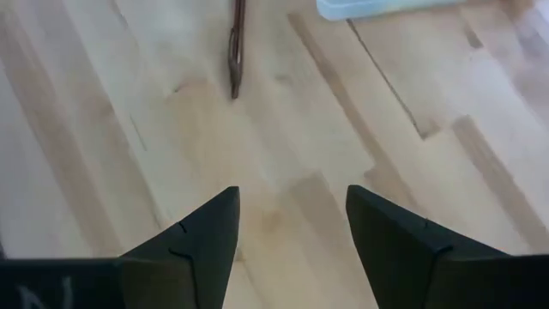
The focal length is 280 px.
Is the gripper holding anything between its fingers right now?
No, there's nothing between the fingers.
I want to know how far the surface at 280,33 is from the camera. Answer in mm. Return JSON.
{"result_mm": 250}
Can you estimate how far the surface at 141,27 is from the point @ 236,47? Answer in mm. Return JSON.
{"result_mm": 94}
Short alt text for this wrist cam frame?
Open black gripper over a wooden surface
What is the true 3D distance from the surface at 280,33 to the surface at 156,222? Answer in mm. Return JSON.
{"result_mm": 197}
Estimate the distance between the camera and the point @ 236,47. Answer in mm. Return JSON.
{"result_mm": 250}
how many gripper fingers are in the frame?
Two gripper fingers are visible.
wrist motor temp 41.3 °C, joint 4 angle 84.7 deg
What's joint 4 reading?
Joint 4 is at 84.7 deg.
